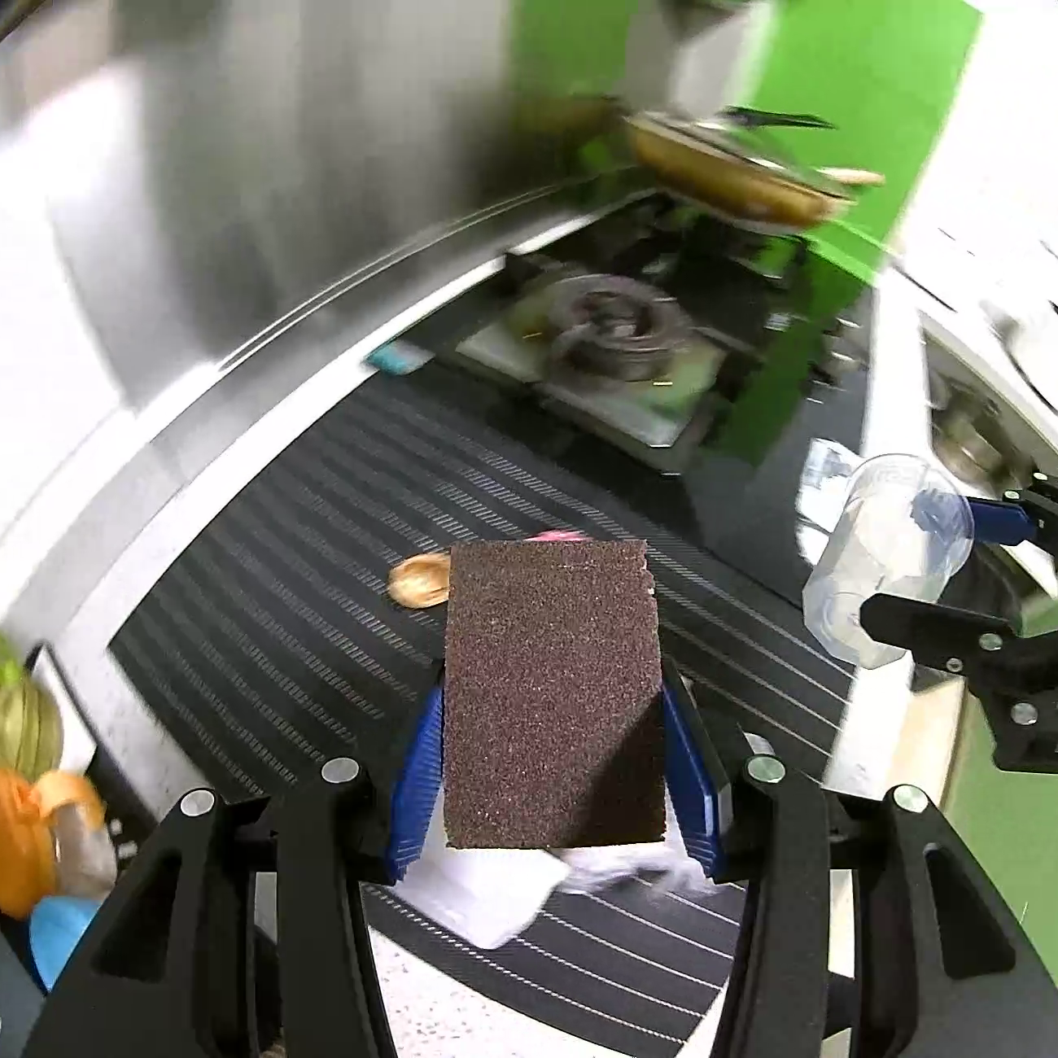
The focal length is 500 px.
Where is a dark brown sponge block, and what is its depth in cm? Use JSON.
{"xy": [553, 721], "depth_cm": 10.1}
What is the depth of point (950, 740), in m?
1.05
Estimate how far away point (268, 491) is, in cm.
30.9
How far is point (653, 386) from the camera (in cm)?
38.6
